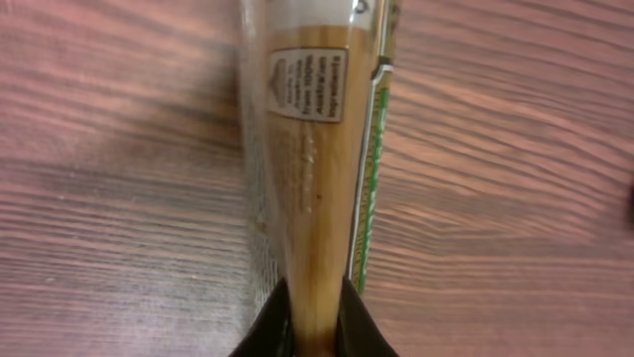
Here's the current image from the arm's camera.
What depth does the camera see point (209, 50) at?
14 cm
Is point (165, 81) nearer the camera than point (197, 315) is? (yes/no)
Yes
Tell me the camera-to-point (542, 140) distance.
18 cm
